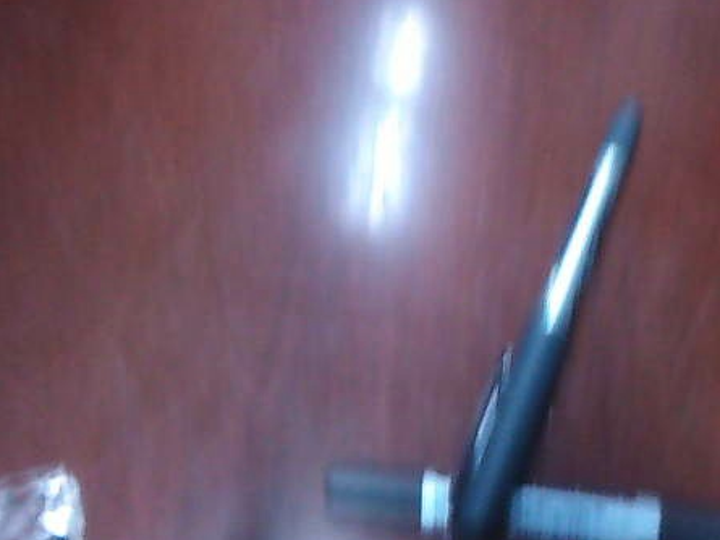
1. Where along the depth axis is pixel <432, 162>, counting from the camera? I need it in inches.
Estimated at 8.8 in.
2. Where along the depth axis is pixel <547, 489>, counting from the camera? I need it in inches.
Estimated at 6.9 in.
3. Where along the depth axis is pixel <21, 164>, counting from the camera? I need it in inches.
Estimated at 9.2 in.
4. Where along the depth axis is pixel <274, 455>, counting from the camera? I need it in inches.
Estimated at 7.4 in.
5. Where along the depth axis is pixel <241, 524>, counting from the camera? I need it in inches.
Estimated at 7.1 in.
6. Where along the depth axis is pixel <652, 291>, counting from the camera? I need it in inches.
Estimated at 7.8 in.
